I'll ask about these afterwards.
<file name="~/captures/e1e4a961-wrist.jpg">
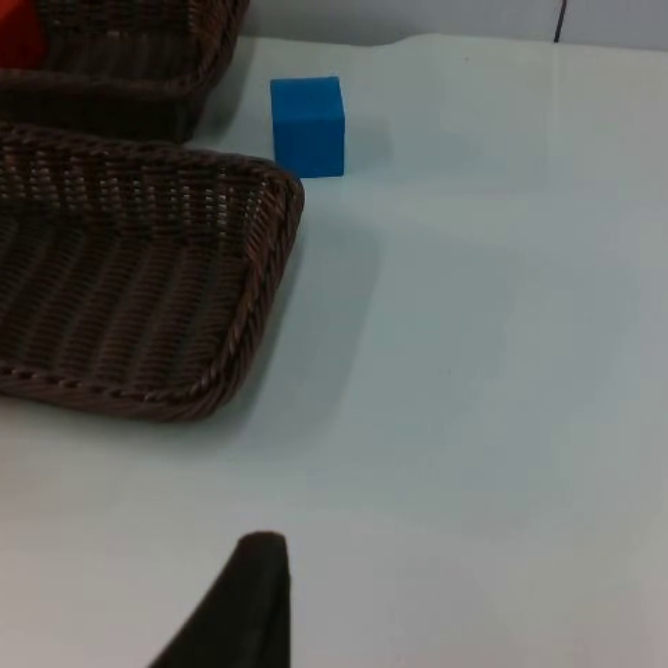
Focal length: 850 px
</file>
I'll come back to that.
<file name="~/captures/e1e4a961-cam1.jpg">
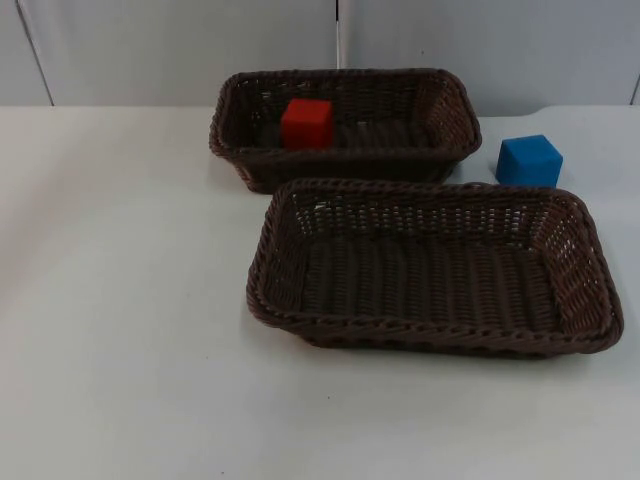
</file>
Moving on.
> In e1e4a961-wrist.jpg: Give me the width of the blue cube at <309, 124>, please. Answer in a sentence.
In reality, the blue cube at <309, 124> is 5.0 cm wide.
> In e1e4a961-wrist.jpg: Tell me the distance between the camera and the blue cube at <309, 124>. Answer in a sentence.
The photo places the blue cube at <309, 124> at a depth of 57.1 cm.
